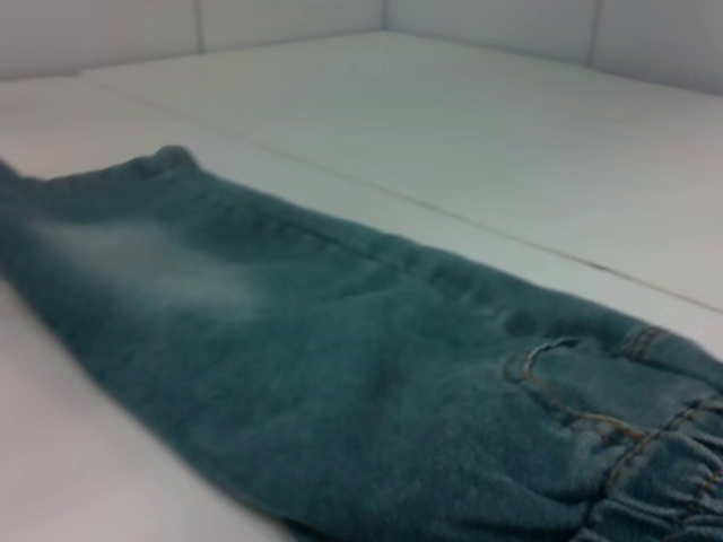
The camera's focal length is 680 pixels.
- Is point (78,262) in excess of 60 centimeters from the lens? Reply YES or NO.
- NO
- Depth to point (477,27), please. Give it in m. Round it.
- It's roughly 1.07 meters from the lens.
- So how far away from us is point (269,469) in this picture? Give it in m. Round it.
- Maybe 0.25 meters.
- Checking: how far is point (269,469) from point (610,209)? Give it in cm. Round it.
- They're about 38 centimeters apart.
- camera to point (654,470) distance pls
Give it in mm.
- That's 204 millimeters.
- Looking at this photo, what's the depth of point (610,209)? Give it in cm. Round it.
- The depth is 53 centimeters.
